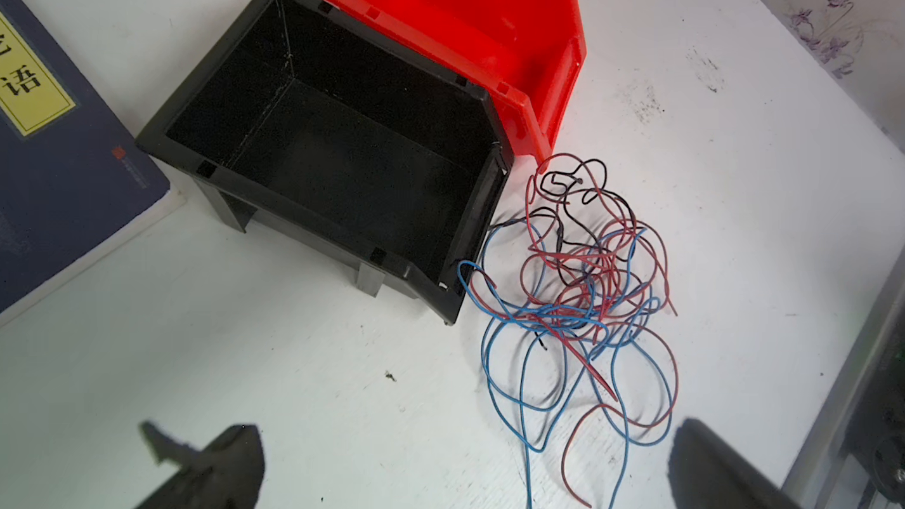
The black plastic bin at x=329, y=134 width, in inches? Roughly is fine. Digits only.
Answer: 5
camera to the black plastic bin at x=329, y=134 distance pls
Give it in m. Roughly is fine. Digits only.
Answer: 0.30
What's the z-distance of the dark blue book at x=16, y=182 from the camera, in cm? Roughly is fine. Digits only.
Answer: 23
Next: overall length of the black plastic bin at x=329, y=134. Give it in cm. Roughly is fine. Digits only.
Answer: 18
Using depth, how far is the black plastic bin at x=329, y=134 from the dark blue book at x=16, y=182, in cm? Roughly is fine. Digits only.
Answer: 17
